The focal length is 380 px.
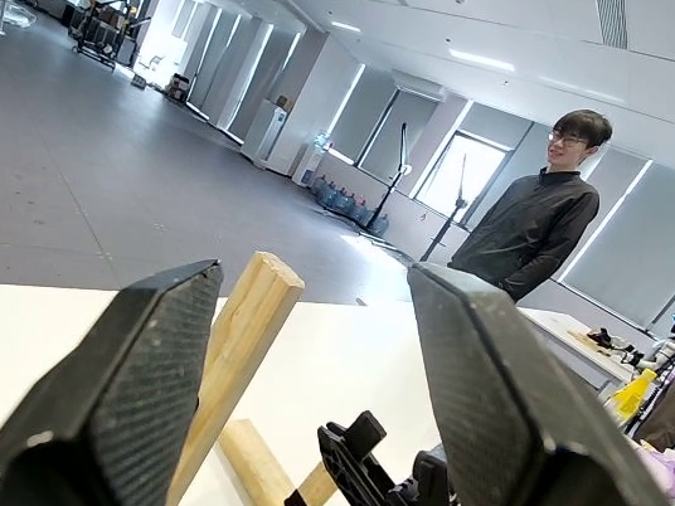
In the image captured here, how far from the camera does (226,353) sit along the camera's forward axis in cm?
20.2

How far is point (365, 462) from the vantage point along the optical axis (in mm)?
274

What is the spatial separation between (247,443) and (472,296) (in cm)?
35.6

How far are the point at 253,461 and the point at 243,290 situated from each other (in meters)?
0.21

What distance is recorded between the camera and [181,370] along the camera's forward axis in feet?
0.25

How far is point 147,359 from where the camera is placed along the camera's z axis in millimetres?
63

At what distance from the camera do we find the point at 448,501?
0.812 feet

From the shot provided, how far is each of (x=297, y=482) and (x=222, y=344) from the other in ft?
0.80

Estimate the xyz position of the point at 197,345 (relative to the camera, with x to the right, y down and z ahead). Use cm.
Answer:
(-3.1, 2.1, 8.3)

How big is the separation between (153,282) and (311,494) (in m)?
0.31

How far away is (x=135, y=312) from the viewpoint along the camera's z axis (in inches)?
2.51

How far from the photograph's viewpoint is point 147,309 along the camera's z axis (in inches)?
2.54

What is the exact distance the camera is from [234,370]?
7.88 inches

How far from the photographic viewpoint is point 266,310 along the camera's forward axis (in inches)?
8.01

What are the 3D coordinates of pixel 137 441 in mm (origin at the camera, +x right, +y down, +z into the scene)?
(-33, 31, 62)

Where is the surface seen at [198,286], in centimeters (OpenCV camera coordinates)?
(-3.1, 0.7, 8.3)
